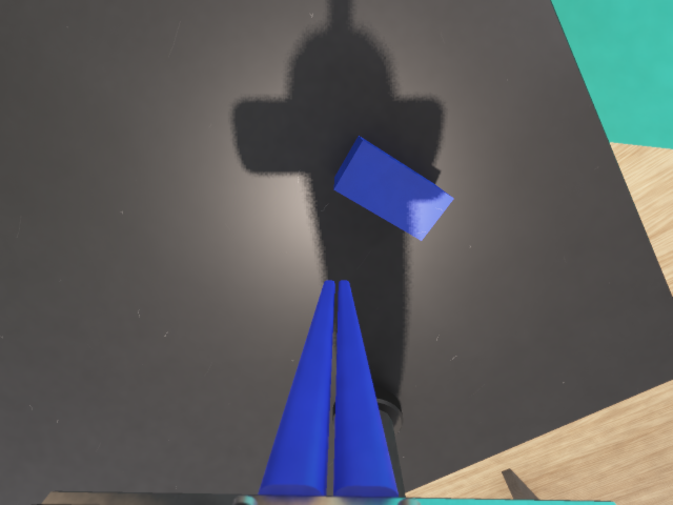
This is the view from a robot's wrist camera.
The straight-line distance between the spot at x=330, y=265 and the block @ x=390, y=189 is 11.2cm.
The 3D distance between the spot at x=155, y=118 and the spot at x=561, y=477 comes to 212.9cm.
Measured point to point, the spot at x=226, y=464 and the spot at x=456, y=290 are 42.1cm apart.
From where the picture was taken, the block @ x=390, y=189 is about 22.7cm away.
